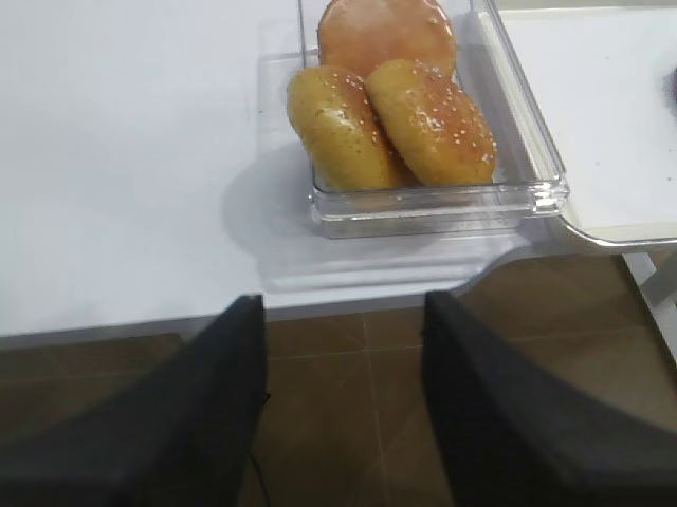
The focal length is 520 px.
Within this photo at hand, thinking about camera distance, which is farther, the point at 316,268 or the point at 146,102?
the point at 146,102

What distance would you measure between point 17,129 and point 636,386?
1169 mm

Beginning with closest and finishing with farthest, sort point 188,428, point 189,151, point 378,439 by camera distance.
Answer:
point 188,428 → point 189,151 → point 378,439

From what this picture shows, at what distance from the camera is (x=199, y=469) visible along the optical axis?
6.9 cm

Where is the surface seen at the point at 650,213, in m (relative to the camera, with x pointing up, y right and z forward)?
(0.010, 0.190, 0.320)

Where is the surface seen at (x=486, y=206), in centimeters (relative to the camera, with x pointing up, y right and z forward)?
(1.2, 7.7, 27.5)

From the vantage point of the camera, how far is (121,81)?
38.3cm

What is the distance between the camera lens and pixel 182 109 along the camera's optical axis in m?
0.367

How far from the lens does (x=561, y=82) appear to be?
1.265 ft

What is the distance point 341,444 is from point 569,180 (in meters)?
0.826

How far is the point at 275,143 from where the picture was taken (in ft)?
1.146

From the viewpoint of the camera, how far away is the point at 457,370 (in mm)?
93

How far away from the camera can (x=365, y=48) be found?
0.350 m

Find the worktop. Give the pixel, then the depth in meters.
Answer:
(128,138), 0.351 meters

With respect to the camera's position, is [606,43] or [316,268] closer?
[316,268]

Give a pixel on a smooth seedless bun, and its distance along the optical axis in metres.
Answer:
(386, 35), 0.346 metres

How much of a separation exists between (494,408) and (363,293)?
8.45 inches

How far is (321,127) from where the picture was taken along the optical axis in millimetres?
264

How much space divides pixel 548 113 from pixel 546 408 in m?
0.338

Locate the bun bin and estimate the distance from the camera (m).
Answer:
(529, 170), 0.303 m
